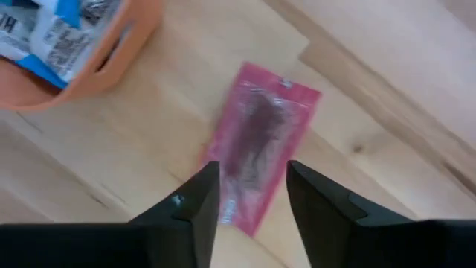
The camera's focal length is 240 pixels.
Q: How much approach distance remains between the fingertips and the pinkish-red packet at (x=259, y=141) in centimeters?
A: 5.8 cm
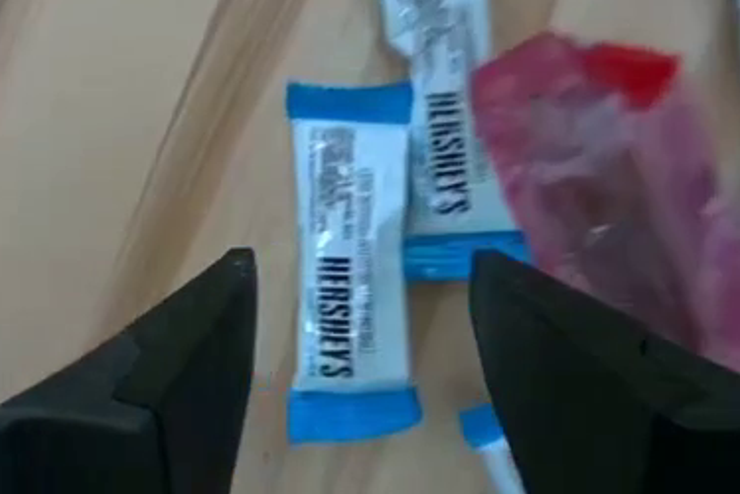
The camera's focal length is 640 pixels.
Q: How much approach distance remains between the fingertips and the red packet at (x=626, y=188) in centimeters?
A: 6.3 cm
